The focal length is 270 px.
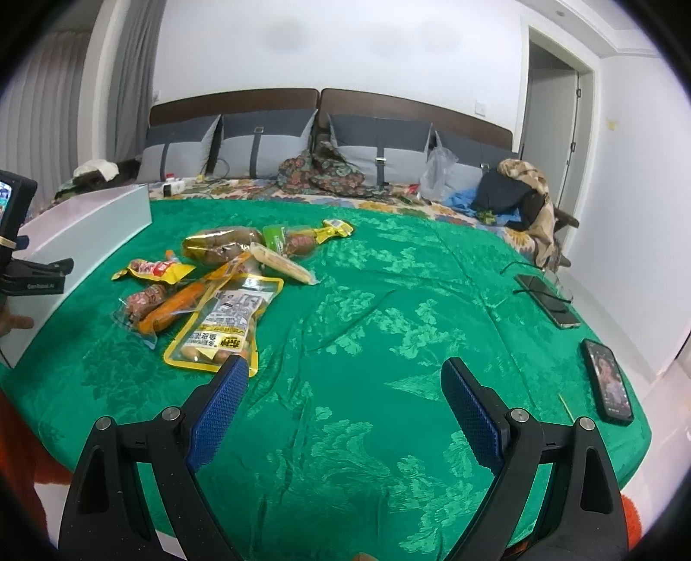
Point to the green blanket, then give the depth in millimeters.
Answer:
(388, 302), 339 millimeters

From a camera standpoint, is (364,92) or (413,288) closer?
(413,288)

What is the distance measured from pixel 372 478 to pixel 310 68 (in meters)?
1.840

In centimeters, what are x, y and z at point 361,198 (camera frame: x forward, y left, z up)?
(110.8, -8.5, 37.7)

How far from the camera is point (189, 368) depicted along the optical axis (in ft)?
0.668

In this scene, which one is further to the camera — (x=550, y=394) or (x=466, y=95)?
(x=466, y=95)

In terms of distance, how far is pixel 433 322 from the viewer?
0.314 m

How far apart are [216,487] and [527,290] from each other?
52.3 cm

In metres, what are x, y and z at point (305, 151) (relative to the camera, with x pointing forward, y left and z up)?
(1.326, 0.201, 0.740)

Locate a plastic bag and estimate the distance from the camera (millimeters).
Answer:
(438,170), 1248 millimeters

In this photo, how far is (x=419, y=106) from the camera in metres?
1.291

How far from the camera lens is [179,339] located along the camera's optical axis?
21.7 cm

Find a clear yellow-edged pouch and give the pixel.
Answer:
[224,319]

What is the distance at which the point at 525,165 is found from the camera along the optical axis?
1.132 m

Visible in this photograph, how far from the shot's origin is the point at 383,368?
24.4 centimetres

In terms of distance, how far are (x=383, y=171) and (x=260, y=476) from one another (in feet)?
4.604

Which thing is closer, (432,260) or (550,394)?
(550,394)

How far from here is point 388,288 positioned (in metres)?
0.369

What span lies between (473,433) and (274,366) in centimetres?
19.2

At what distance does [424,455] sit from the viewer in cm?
16.8
